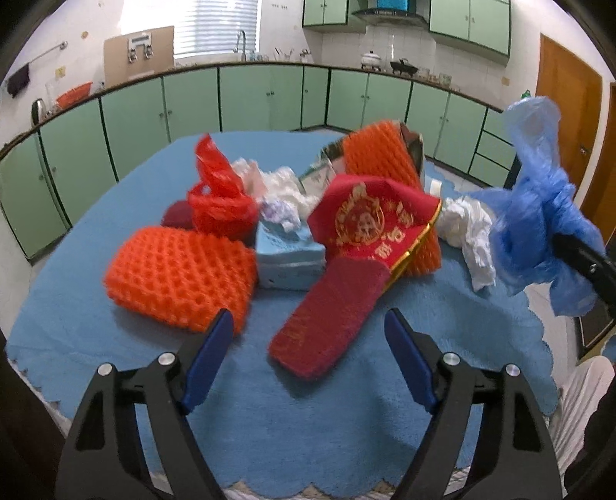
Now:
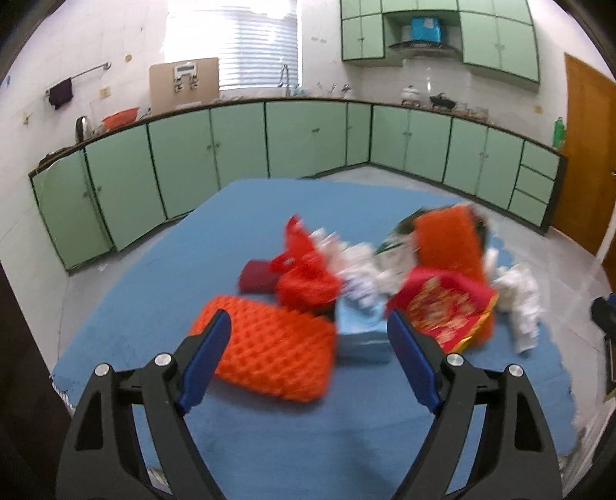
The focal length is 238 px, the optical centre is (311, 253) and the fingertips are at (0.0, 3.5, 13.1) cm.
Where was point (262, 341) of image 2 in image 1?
[172, 265]
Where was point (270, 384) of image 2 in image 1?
[176, 310]
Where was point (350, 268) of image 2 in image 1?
[271, 192]
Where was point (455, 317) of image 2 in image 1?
[391, 229]
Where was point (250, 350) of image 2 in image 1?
[157, 274]
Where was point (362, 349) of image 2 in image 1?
[283, 275]
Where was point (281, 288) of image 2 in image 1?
[193, 210]
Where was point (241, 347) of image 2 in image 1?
[149, 270]
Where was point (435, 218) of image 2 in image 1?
[363, 134]
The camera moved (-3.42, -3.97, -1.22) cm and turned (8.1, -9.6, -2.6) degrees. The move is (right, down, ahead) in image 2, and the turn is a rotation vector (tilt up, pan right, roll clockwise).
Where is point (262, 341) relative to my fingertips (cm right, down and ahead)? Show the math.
In image 1: (172, 265)
Lens distortion: too large to triangulate
Estimated depth ≈ 16.2 cm
Right of the camera ≈ -3.5 cm
Down from the camera ≈ 6.4 cm
From the fingertips = (right, down, depth) - fingertips = (-3.5, 6.4, 16.2) - (0.0, 3.5, 13.1) = (-3.5, 2.9, 3.1) cm
If I closed now, would that point be between the fingertips? no
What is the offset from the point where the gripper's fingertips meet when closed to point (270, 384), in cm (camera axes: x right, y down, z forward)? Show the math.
In image 1: (176, 310)
Lens distortion: too large to triangulate
Estimated depth ≈ 14.4 cm
Right of the camera ≈ -2.8 cm
Down from the camera ≈ 9.0 cm
From the fingertips = (right, down, depth) - fingertips = (-2.8, 9.0, 14.4) - (0.0, 3.5, 13.1) = (-2.8, 5.5, 1.3) cm
If I closed now, would that point be between the fingertips? no
